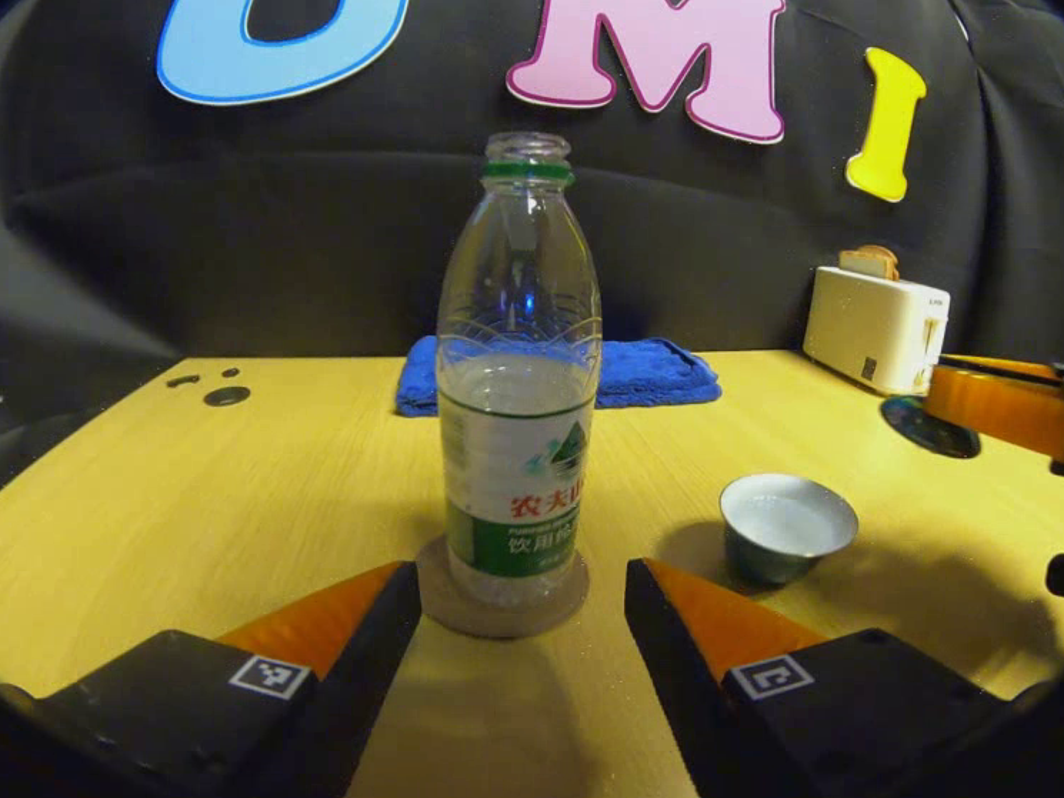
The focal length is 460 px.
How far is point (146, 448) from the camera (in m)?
0.303
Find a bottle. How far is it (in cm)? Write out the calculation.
Location: (519, 371)
Edge pixels: (436, 380), (597, 391)
Size in pixels = √((597 - 436)² + (391 - 380)²) = 161 px
Real size ≈ 5.7 cm
Distance from the camera = focal length × real size / size in pixels = 460 × 5.7 / 161 = 16.3 cm
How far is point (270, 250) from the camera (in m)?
0.440
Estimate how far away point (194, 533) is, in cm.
22.1
